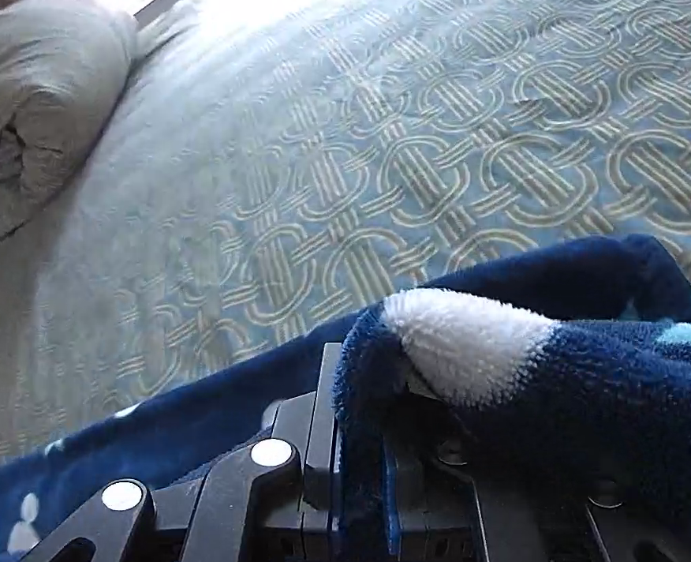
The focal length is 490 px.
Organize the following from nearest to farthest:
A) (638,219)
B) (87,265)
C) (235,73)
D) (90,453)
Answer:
(638,219)
(90,453)
(87,265)
(235,73)

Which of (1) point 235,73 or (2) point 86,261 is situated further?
(1) point 235,73

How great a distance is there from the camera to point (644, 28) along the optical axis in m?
0.328

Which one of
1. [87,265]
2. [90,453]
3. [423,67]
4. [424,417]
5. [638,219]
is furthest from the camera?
[87,265]

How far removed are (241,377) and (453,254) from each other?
15.6 centimetres

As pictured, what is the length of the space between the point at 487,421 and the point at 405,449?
0.058ft

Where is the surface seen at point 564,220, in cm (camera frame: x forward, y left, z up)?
(27.4, -13.3, 3.5)

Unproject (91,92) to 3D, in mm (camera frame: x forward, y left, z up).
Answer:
(773, 479, 337)

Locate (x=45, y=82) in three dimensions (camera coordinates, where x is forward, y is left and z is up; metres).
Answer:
(0.673, 0.522, 0.324)

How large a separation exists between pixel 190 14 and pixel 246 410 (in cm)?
116.8

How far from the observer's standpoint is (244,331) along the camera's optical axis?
352mm

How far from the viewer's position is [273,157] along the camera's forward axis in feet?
1.534

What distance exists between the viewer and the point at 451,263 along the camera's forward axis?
298 millimetres

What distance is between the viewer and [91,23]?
0.852m

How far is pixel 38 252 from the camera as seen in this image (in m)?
0.663

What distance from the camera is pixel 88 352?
0.442m

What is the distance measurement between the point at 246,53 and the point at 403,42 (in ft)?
1.035

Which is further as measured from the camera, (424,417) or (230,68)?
(230,68)

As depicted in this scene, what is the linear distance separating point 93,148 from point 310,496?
0.908m

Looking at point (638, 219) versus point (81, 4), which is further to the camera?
point (81, 4)

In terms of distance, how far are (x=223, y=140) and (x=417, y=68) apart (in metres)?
0.241

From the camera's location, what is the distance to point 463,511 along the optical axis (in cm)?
6.8

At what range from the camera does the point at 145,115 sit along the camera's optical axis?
75.1cm
